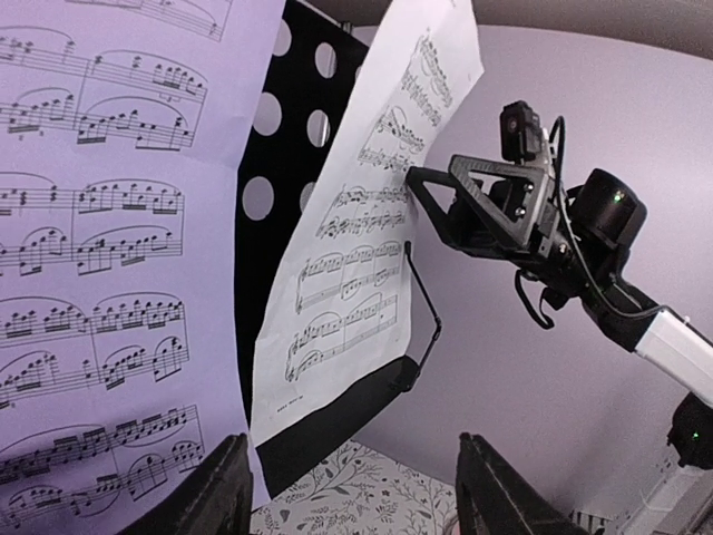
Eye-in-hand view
Quick check: how far is the spot at pixel (485, 59) from the small green light located at (616, 197)?
It comes to 460 millimetres.

Quick check: how far is the spot at pixel (263, 338) from the spot at pixel (38, 344)?
It comes to 121 millimetres.

Quick check: how far is the spot at pixel (343, 208) from the spot at pixel (286, 283)?
It comes to 56 millimetres.

